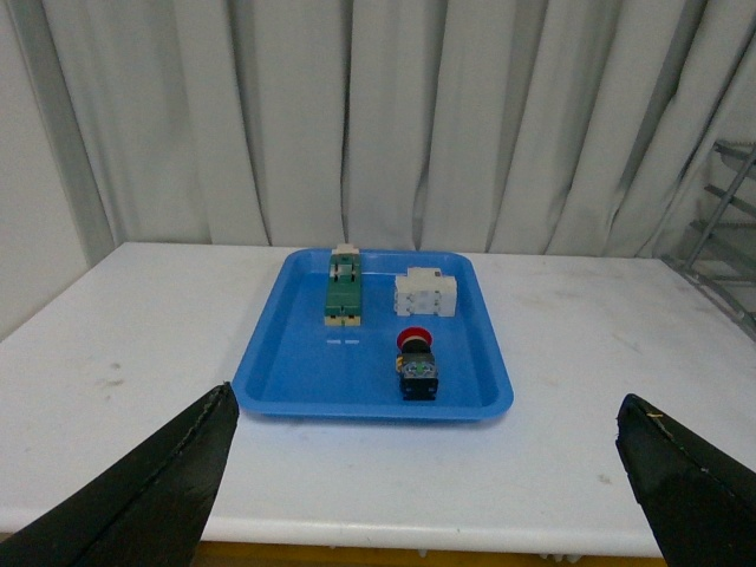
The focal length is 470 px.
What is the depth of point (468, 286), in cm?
60.4
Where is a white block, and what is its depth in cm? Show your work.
Position in the image: (424, 294)
Edge pixels: (395, 291), (456, 291)
Size in the image = 456 - 395 = 61 px
True size ≈ 7.5 cm
Distance from the camera = focal length * true size / size in the image = 470 * 7.5 / 61 = 57.8 cm
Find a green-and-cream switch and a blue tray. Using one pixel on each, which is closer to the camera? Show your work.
Green-and-cream switch: at (344, 292), depth ≈ 58.2 cm
Blue tray: at (308, 378), depth ≈ 49.3 cm
Depths: 49.3 < 58.2
Closer to the camera: blue tray
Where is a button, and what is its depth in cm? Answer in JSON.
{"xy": [416, 367], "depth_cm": 46.0}
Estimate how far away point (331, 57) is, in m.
0.59
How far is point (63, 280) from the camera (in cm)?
65.2
